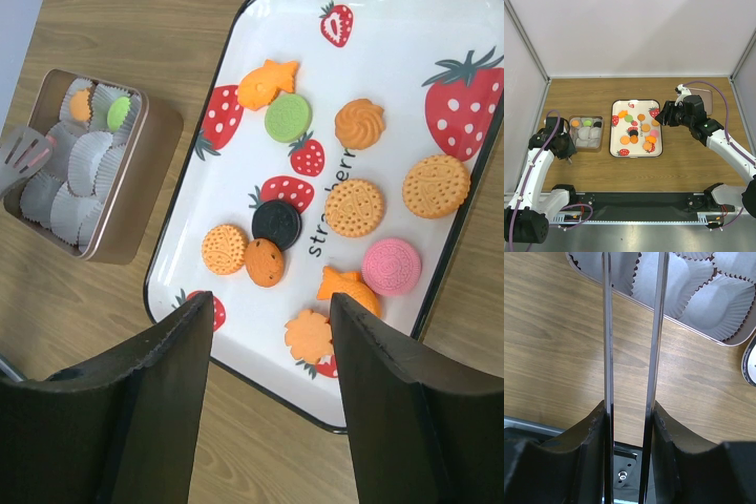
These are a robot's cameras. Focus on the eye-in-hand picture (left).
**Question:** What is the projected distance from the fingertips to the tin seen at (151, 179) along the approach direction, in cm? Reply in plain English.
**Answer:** The remaining forward travel before the fingers are even with the tin seen at (151, 179) is 25.2cm.

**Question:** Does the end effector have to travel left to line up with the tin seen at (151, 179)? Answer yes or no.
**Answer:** yes

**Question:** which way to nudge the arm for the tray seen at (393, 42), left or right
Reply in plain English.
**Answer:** To center on the tray seen at (393, 42), the arm must translate right.

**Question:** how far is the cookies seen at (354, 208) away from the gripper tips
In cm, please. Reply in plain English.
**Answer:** The straight-line distance between the gripper tips and the cookies seen at (354, 208) is 19.5cm.

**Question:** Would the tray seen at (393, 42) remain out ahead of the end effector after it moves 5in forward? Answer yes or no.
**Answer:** yes

